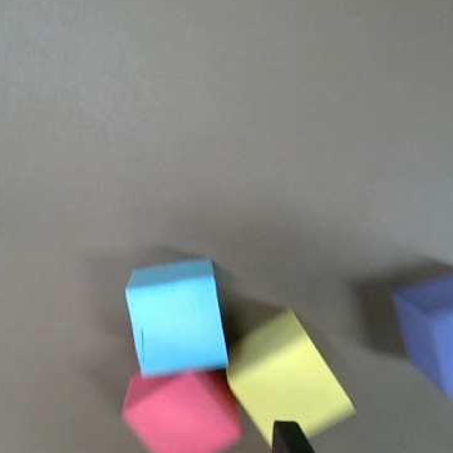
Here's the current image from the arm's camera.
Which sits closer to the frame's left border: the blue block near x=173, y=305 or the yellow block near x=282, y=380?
the blue block
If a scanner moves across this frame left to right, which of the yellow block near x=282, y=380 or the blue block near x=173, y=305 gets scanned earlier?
the blue block
